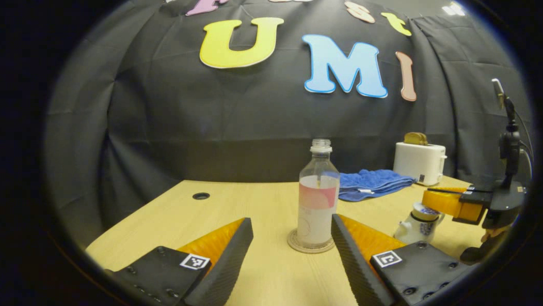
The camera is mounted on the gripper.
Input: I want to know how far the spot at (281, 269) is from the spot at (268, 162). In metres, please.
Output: 0.435 metres
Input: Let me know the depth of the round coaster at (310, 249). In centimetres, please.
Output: About 23.5 centimetres.
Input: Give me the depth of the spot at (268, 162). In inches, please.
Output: Roughly 23.5 inches.
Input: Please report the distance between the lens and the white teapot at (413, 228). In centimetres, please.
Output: It's about 16.8 centimetres away.
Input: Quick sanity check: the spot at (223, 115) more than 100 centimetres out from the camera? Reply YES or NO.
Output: NO.
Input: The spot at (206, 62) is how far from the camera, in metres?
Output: The depth is 0.535 metres.
